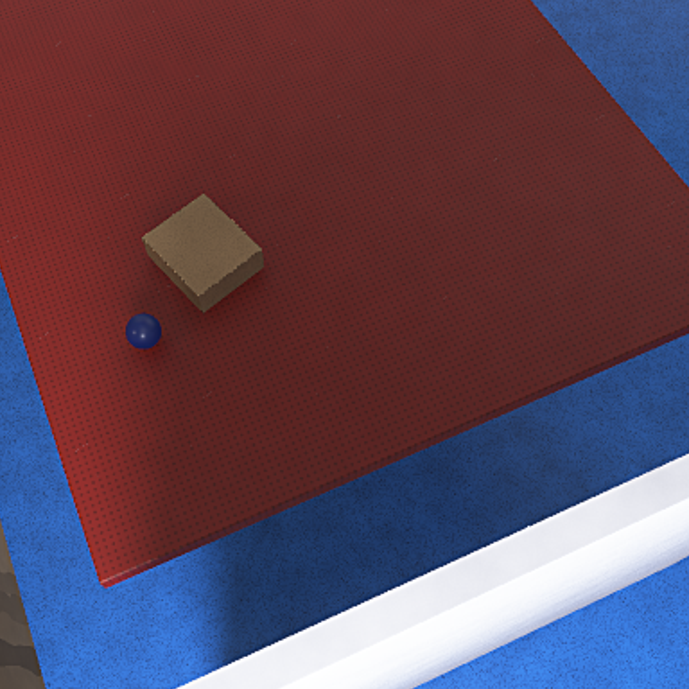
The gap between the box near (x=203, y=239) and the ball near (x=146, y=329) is 0.051 meters.
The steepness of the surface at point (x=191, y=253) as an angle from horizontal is 0°.
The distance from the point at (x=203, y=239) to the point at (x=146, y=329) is 0.136 meters.
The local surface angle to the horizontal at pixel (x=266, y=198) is 0°.
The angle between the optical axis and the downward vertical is 26°.
